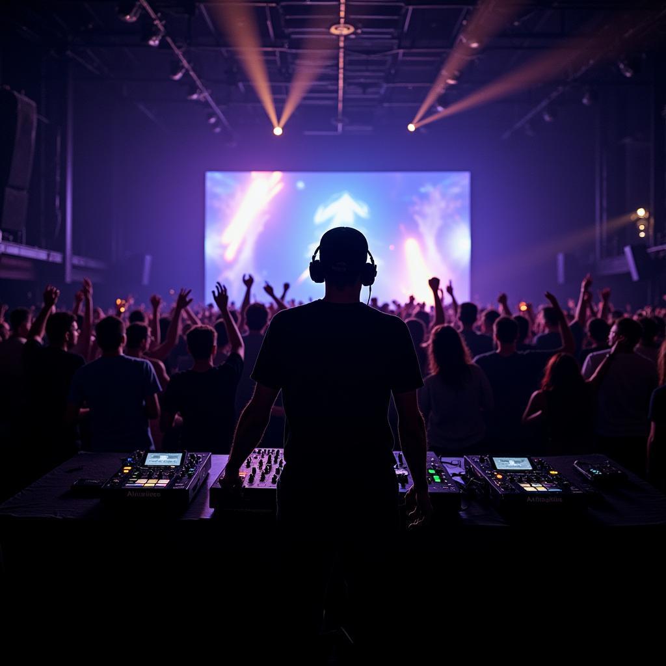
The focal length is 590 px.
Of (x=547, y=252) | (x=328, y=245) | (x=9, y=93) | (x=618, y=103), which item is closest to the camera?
(x=328, y=245)

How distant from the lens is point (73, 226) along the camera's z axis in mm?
14688

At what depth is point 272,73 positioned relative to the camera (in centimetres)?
1373

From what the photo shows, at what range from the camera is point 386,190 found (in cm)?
1644

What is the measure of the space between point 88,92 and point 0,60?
14.4 ft

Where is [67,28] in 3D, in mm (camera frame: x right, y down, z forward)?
(-4735, -5419, 10453)

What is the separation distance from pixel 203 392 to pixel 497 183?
16.0m

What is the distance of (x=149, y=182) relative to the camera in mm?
17359

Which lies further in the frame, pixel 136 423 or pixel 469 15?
pixel 469 15

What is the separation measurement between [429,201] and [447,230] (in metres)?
0.96

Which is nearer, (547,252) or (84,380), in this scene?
(84,380)

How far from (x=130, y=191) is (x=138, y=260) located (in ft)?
9.60

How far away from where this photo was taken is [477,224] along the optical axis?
1733 centimetres

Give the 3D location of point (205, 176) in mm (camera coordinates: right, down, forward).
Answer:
(-3614, -4446, 16672)

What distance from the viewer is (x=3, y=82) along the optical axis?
10.5m

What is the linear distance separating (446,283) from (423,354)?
1208cm

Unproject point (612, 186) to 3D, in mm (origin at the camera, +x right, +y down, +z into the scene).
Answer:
(7022, -3662, 14711)

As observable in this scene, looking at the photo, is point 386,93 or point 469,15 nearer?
point 469,15

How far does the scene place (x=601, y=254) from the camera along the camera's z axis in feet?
48.1

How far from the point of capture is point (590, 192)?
54.2 ft

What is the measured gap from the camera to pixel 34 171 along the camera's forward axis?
1172cm

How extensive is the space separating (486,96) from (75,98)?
33.2 feet

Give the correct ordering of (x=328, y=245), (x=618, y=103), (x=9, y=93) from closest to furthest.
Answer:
(x=328, y=245) < (x=9, y=93) < (x=618, y=103)
